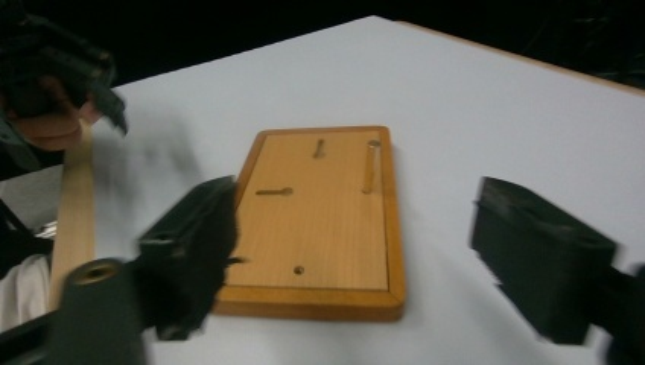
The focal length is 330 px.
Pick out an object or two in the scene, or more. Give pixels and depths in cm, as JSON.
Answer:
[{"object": "board", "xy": [320, 221], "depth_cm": 21.7}]

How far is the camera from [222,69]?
50.6 cm

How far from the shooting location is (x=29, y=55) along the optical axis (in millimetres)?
236

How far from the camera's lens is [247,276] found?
0.624 ft

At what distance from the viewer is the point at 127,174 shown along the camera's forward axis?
320 millimetres

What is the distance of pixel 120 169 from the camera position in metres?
0.327

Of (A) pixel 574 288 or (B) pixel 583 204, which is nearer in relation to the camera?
(A) pixel 574 288

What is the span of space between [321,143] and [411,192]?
0.086 metres

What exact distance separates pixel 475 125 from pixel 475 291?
185 millimetres

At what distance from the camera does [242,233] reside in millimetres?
216

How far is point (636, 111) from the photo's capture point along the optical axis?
308mm

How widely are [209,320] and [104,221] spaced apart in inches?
5.71

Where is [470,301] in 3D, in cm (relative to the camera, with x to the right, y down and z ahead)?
(8.4, 6.8, 18.6)

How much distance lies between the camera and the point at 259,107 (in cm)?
39.6

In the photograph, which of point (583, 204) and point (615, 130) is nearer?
point (583, 204)

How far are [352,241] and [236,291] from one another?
73mm

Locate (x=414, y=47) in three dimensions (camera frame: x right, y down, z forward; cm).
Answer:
(13.7, -19.9, 48.9)

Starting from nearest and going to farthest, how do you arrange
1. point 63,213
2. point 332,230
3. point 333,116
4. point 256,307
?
1. point 256,307
2. point 332,230
3. point 63,213
4. point 333,116
